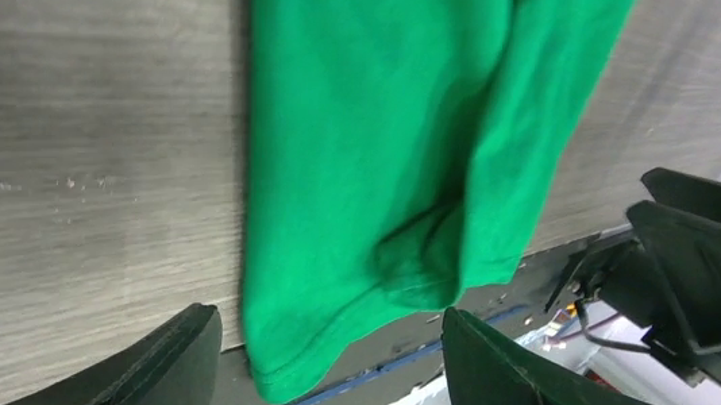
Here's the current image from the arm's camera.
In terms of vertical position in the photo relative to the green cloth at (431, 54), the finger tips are further down.
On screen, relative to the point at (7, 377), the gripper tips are higher.
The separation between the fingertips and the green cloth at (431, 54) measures 9.3 centimetres.
